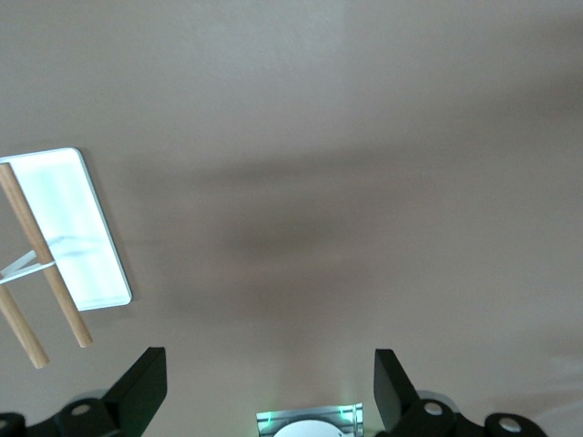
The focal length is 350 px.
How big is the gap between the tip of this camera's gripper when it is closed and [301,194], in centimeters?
34.2

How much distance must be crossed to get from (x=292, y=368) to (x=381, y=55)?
0.501 m

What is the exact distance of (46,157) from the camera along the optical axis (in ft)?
1.481

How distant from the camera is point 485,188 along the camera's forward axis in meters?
0.498

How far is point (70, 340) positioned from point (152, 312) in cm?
14.8

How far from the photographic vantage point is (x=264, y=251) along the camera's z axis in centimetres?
52.1

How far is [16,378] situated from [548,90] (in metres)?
0.917

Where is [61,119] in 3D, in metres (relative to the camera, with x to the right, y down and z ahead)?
(-0.294, -0.130, 0.442)

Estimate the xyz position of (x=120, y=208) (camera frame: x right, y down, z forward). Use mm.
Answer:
(-241, -20, 488)

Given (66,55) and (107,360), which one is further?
(107,360)

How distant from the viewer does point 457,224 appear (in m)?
0.516

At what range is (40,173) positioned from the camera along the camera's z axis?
45.9 cm

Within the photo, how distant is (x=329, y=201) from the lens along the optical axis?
0.496 metres

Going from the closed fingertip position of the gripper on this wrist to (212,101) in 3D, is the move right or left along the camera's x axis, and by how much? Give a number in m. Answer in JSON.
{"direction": "left", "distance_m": 0.092}

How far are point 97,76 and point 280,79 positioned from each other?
221 millimetres

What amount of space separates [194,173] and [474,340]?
53.1 centimetres

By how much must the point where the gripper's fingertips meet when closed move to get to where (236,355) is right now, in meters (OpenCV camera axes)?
(-0.087, 0.161, 0.426)

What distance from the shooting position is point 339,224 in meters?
0.509

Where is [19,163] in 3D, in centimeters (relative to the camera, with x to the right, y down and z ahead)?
(-35.6, -7.6, 45.4)

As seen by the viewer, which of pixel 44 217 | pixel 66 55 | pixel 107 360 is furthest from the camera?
pixel 107 360

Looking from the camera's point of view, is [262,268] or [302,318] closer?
[262,268]

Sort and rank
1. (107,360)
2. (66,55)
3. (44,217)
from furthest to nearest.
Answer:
(107,360)
(44,217)
(66,55)

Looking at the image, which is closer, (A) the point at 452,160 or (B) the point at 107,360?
(A) the point at 452,160

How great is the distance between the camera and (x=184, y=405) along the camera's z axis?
2.062 feet

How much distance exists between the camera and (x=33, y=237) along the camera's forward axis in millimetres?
388

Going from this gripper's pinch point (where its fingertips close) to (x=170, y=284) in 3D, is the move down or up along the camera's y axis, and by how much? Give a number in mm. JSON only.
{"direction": "down", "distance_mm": 32}

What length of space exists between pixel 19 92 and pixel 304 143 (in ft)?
1.168
